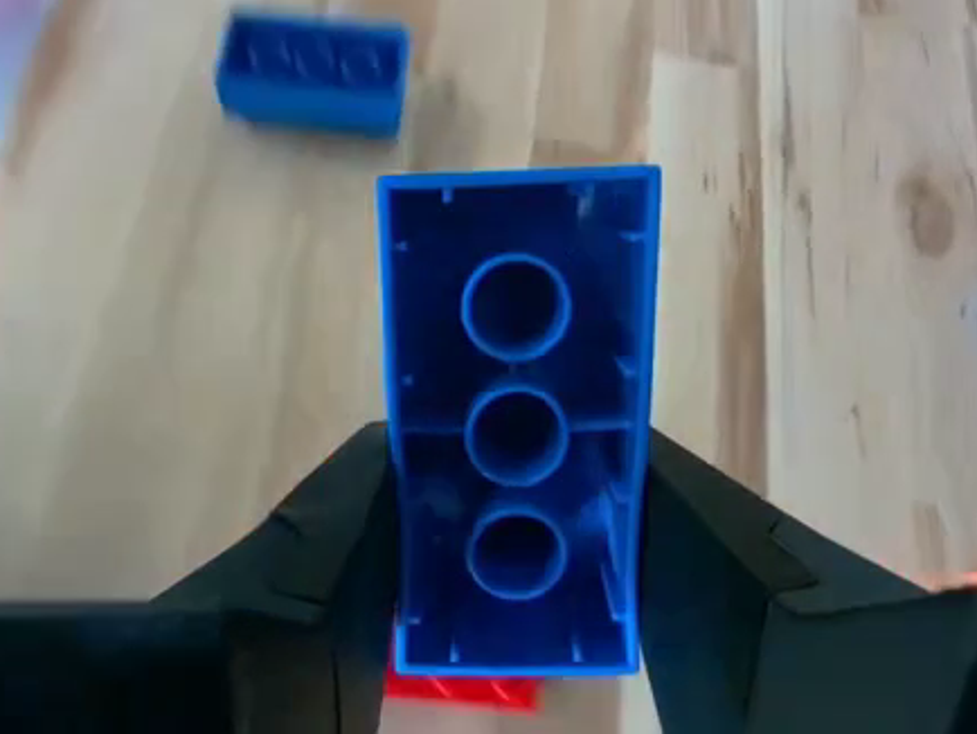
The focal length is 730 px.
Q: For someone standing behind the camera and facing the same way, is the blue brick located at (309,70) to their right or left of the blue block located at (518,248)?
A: Left
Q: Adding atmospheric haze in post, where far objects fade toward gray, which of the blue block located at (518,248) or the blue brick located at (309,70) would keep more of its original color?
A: The blue block
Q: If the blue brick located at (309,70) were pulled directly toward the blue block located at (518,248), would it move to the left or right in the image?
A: Right
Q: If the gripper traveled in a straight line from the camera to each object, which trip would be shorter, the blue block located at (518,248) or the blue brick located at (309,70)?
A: The blue block
